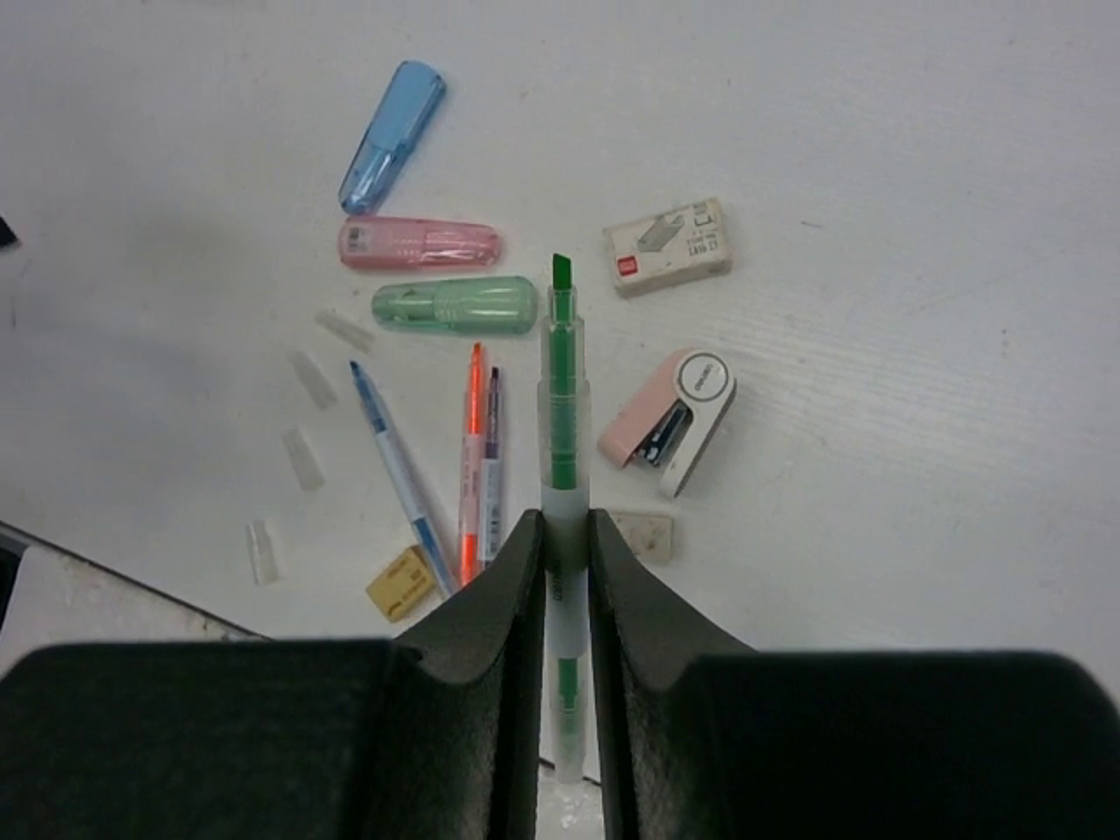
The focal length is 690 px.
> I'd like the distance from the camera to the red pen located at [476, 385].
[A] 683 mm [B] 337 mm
B
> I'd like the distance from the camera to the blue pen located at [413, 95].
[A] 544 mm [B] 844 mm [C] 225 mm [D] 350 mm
D
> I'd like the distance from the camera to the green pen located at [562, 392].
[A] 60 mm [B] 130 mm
B
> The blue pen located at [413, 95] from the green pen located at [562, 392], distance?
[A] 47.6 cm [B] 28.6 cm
B
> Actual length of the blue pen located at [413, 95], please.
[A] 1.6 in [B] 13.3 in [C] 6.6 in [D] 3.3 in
D
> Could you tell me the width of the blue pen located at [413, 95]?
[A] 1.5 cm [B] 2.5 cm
B
